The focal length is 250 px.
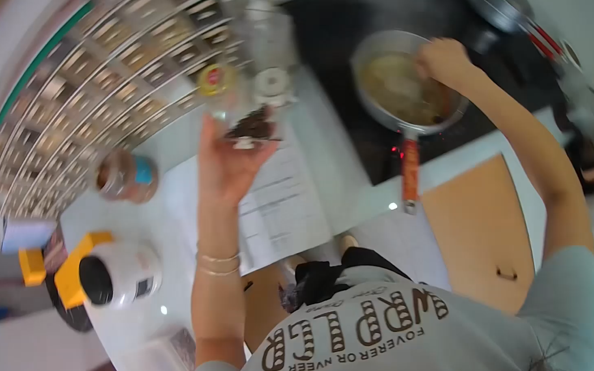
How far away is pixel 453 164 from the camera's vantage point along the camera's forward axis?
0.525 meters

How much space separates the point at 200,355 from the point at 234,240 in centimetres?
19.2

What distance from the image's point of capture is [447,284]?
1.225 meters

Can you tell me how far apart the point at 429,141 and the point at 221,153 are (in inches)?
15.01

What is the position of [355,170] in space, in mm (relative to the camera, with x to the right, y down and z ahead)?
(131, -36, 556)

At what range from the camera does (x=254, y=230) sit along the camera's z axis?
0.551 metres

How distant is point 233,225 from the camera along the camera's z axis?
0.309m

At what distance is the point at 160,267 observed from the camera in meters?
0.570

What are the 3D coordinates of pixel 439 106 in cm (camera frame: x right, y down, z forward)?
(30.2, -17.8, 45.1)

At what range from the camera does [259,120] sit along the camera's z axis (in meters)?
0.323

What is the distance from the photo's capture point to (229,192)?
307 mm

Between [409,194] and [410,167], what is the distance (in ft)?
0.143

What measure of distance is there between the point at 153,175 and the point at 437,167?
0.718 m

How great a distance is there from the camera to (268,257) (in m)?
0.544

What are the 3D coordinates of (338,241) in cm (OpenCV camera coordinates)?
(22.2, 29.6, 129.6)

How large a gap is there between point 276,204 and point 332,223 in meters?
0.132

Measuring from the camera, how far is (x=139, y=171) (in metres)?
0.532
